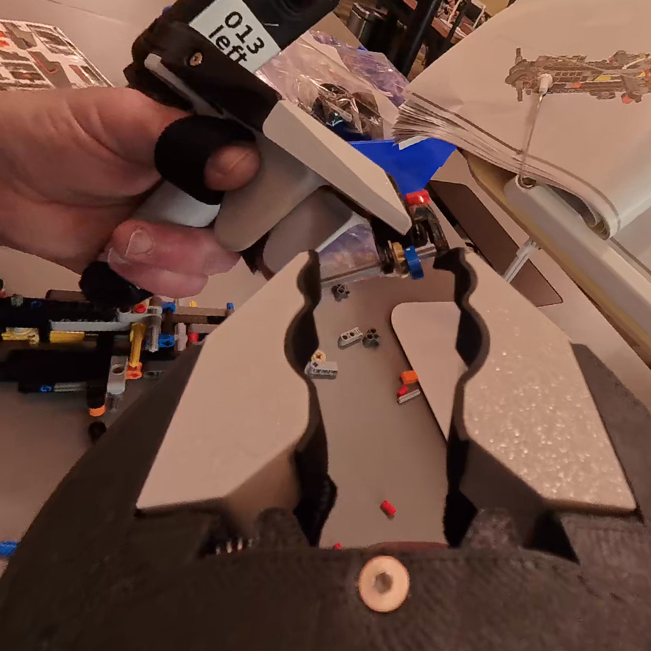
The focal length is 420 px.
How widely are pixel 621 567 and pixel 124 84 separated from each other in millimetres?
576

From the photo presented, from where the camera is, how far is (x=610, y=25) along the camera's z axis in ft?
0.869

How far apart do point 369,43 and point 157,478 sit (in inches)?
139.82

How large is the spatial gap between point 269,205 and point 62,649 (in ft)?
0.441

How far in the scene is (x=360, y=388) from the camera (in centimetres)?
33.3

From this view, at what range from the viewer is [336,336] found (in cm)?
35.6

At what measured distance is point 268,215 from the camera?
16.1cm

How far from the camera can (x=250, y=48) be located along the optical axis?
0.729ft

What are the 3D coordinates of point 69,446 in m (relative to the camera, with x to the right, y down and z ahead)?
(-0.130, 0.061, 0.249)

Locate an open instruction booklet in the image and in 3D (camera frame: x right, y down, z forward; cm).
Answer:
(646, 119), at (19.6, -12.6, 21.9)

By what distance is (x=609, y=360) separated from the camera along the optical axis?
1.579 feet

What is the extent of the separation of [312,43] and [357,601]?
539 mm

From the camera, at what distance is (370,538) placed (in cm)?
26.6

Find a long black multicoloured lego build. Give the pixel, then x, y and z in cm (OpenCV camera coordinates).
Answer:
(25,335), at (-16.3, 0.3, 26.5)

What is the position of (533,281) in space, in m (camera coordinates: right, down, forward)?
(0.289, -0.063, 0.534)

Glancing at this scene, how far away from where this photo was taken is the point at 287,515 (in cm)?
6.3
